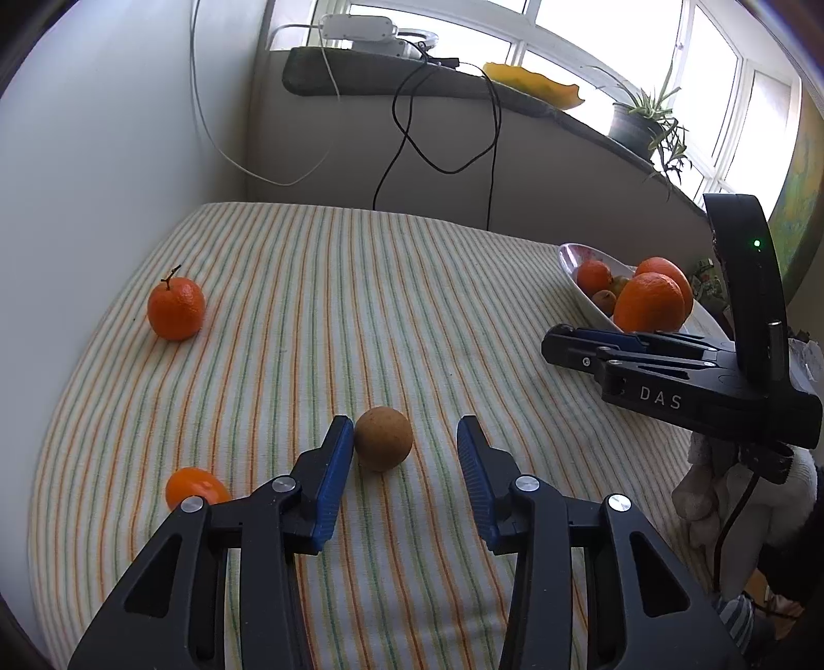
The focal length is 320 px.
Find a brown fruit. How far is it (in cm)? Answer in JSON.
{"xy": [381, 431], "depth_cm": 12.0}
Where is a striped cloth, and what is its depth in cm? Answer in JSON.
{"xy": [333, 310], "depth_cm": 19.2}
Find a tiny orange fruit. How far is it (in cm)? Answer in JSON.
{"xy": [175, 310], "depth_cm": 13.7}
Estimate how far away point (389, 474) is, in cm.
12.6
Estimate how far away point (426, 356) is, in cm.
18.3
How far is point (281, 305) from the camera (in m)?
0.186
